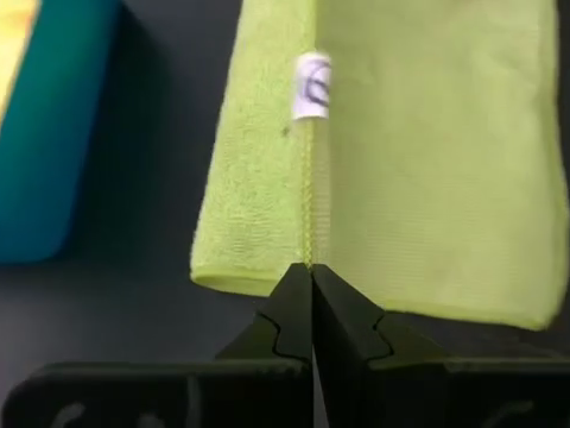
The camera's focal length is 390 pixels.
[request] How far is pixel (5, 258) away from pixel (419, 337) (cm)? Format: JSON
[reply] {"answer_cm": 24.0}
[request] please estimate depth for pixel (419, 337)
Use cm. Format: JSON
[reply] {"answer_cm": 6.7}
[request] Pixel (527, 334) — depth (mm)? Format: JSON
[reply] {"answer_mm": 157}
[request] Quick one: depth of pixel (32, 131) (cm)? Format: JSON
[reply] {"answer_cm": 22.5}
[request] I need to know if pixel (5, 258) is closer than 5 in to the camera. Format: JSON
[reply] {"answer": false}
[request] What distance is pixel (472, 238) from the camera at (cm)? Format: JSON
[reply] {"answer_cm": 16.9}
